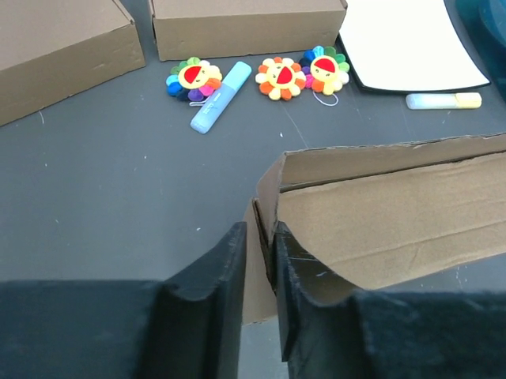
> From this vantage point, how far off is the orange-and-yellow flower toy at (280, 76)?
40.9 cm
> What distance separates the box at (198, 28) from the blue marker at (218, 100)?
9.5 cm
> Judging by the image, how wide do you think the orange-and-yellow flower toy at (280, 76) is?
6.8 cm
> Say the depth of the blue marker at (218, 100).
38.4 cm
